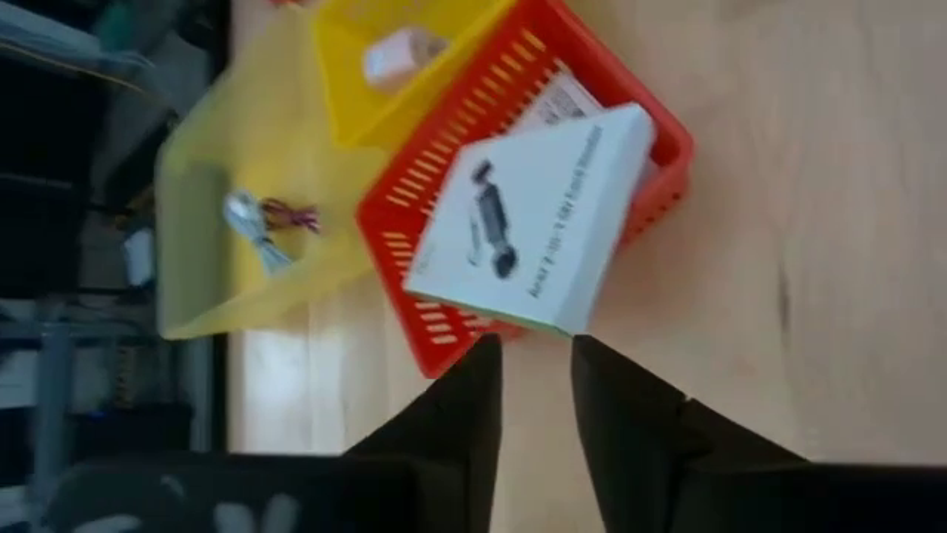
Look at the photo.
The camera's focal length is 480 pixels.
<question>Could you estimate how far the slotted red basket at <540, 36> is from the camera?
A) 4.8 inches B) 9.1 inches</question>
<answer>B) 9.1 inches</answer>
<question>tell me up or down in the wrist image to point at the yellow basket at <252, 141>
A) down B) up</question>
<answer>B) up</answer>
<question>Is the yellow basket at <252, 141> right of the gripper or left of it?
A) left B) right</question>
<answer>A) left</answer>
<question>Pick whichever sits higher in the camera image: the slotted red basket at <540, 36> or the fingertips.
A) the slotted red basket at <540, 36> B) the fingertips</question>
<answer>A) the slotted red basket at <540, 36></answer>
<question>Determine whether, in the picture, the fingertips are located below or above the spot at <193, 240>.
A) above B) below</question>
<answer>B) below</answer>
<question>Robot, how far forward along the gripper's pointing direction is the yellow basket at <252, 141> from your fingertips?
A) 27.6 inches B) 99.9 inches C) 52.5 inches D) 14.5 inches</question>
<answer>D) 14.5 inches</answer>
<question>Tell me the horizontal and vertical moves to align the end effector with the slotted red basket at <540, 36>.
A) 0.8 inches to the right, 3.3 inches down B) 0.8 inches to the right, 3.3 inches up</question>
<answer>B) 0.8 inches to the right, 3.3 inches up</answer>
